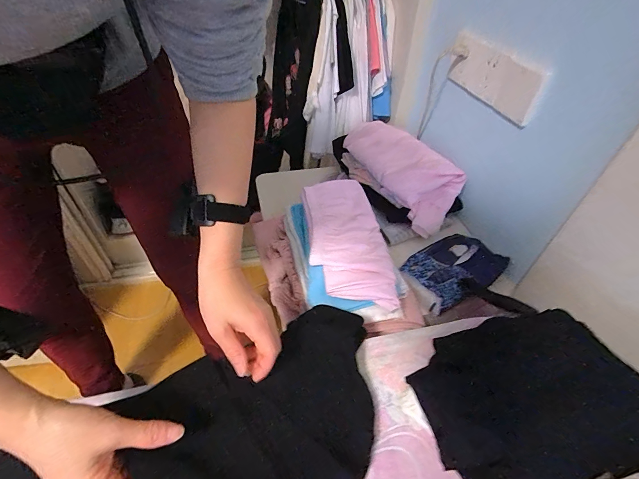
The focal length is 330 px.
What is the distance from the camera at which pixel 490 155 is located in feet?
2.135

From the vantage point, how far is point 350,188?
2.132ft

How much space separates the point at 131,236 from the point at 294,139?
0.653 meters

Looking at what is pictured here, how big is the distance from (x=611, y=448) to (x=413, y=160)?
22.55 inches

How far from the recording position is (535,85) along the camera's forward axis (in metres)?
0.503

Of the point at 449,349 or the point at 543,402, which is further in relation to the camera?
the point at 449,349

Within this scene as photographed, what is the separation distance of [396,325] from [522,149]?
37.9 cm

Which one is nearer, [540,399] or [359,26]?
[540,399]

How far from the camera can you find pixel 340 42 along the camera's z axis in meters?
0.806

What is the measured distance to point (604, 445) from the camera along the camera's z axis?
0.297m

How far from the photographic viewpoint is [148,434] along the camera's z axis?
28.9 centimetres

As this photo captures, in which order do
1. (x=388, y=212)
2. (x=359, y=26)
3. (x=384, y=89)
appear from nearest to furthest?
1. (x=388, y=212)
2. (x=359, y=26)
3. (x=384, y=89)

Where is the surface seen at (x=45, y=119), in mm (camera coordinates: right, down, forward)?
(-381, -167, 453)

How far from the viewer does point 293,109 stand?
1.063 m

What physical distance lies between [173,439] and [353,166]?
0.646 meters

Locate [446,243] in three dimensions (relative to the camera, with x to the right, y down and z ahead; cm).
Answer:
(25.6, 0.8, 65.9)

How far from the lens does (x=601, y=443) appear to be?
0.979ft

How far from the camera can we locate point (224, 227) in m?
0.366

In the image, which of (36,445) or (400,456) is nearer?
(36,445)

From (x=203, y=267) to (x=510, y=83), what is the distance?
0.563 meters

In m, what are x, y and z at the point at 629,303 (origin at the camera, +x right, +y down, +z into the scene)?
(0.417, 0.086, 0.439)

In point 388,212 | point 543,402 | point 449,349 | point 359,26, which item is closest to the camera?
point 543,402

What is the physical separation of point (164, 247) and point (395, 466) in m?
0.486
